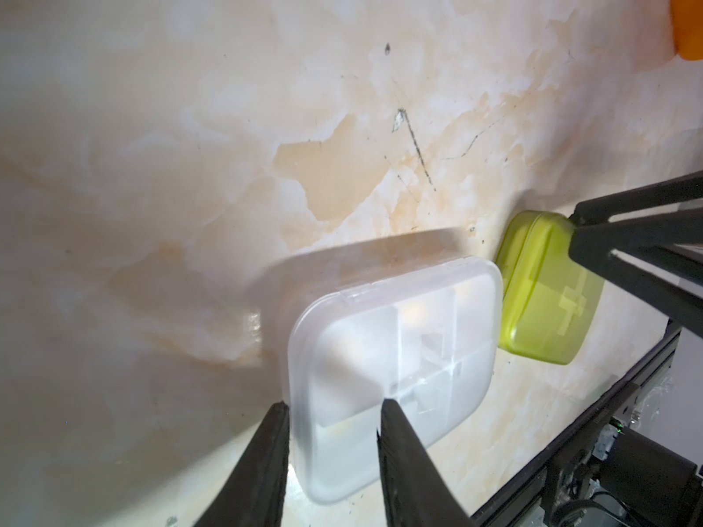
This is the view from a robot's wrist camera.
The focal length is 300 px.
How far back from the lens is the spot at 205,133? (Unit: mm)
about 71 mm
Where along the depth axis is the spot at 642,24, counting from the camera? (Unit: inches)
about 8.1 in
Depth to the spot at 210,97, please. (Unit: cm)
about 7.0 cm
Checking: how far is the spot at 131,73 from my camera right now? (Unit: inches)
about 2.4 in
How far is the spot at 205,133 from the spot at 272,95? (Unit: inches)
about 0.8 in
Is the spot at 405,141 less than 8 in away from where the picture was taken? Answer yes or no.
yes
